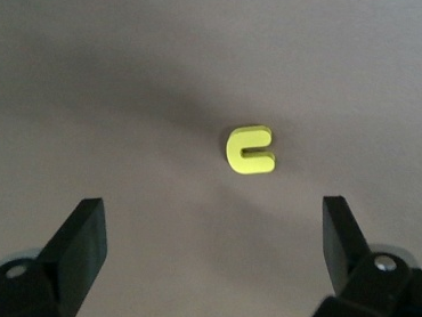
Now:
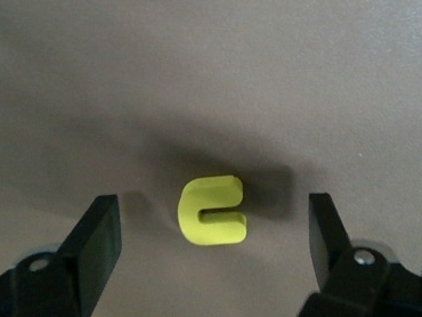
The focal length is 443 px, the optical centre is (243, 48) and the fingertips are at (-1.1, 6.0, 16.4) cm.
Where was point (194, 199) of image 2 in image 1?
[237, 141]
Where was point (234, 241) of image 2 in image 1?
[265, 170]
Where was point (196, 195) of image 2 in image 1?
[239, 138]
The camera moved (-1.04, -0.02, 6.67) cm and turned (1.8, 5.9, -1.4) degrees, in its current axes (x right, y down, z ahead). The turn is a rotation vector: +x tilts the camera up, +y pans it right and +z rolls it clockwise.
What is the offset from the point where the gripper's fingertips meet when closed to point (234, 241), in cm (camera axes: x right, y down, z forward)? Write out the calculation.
In image 1: (265, 170)
Lens distortion: small
Corrected for the turn = (265, 170) rotated by (-1.8, -5.9, 1.4) degrees = (216, 185)
Disparity in y = 185 - 241 = -56 px
Pixels from centre = 185 - 48 = 137 px
Depth = (focal length × move down - pixels from centre × move ahead) / disparity = (443 × (-0.02) - 137 × 6.67) / (-56) = (-8.86 - 913.79) / (-56) = -922.65 / (-56) = 16.5 cm
Right of the camera = (x - centre x) × depth / focal length = (234 - 243) × 16.5 / 443 = -0.3 cm
Down from the camera = (y - centre y) × depth / focal length = (241 - 48) × 16.5 / 443 = 7.2 cm
From the fingertips = (right, down, depth) - fingertips = (-0.3, 7.2, 16.5) - (-1.1, 6.0, 16.4) = (0.8, 1.2, 0.1) cm
Between the fingers? maybe
